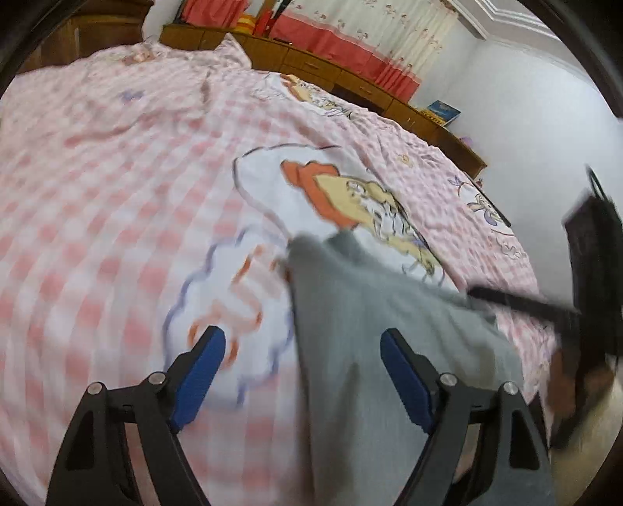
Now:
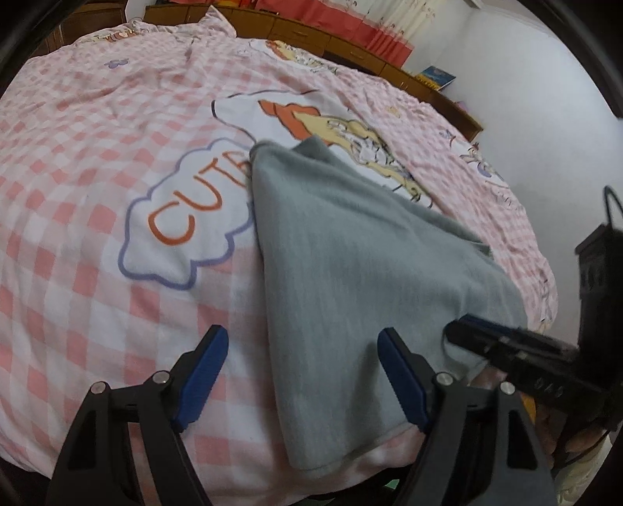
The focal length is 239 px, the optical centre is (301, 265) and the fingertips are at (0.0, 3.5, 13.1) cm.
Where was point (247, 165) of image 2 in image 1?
[281, 265]
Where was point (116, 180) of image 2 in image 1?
[143, 279]
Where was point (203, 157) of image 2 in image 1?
[235, 255]
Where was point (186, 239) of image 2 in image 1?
[231, 360]
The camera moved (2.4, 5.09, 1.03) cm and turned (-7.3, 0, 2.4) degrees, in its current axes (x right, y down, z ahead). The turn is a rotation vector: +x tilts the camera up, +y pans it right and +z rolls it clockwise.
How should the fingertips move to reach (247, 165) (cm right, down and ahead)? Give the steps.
Match in image 1: (281, 265)
Lens distortion: too large to triangulate
Estimated depth ≈ 16.3 cm
Right of the camera ≈ -4.0 cm
Down from the camera ≈ -7.4 cm
Offset = (right, down, depth) - fingertips = (-4.0, -7.4, 16.3) - (0.0, 3.5, 13.1) = (-4.0, -10.9, 3.2) cm
Between the fingers? no
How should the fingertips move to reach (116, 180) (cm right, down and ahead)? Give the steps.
Match in image 1: (143, 279)
Lens distortion: too large to triangulate
Estimated depth ≈ 11.1 cm
Right of the camera ≈ -11.8 cm
Down from the camera ≈ -5.5 cm
Offset = (right, down, depth) - fingertips = (-11.8, -5.5, 11.1) - (0.0, 3.5, 13.1) = (-11.8, -9.0, -2.0) cm
Between the fingers? no
